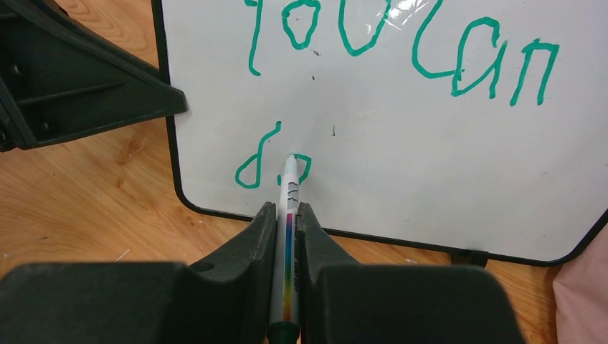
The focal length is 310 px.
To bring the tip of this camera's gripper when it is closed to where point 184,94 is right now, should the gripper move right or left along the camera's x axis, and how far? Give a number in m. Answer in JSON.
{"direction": "left", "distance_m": 0.067}

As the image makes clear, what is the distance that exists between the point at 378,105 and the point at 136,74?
5.58 inches

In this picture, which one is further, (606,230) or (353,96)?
(606,230)

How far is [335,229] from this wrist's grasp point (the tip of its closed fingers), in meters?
0.094

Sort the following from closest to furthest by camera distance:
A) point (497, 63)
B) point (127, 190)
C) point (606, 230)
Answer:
point (497, 63), point (606, 230), point (127, 190)

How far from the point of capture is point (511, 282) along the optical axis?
25.2 centimetres

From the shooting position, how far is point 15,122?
0.155 metres

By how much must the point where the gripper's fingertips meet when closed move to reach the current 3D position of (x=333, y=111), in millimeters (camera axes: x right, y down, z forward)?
(25, -56, 39)

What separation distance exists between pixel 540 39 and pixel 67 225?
13.57 inches

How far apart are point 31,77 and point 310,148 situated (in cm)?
15.7

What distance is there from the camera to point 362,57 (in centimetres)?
17.0

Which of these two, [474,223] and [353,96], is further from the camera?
[474,223]

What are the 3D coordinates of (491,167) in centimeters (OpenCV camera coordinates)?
(12.1, -0.2, 19.4)

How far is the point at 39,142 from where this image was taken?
16.3 cm

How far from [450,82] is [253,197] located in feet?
0.487

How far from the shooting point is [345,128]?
0.193m

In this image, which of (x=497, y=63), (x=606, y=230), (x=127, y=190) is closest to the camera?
(x=497, y=63)

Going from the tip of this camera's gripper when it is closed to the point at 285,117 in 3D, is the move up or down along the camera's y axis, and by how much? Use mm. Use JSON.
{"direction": "up", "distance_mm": 53}

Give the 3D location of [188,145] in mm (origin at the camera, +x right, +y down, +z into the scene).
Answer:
(-77, -17, 210)

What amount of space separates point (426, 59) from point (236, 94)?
0.111m

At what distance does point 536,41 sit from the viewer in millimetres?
156

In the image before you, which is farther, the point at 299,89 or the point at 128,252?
the point at 128,252

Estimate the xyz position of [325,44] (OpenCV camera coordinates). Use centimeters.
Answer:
(1.3, -6.9, 16.8)

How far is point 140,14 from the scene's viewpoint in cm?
34.1

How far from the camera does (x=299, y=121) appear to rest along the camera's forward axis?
19.4 centimetres

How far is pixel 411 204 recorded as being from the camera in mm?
215

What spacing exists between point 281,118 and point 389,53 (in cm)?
7.3
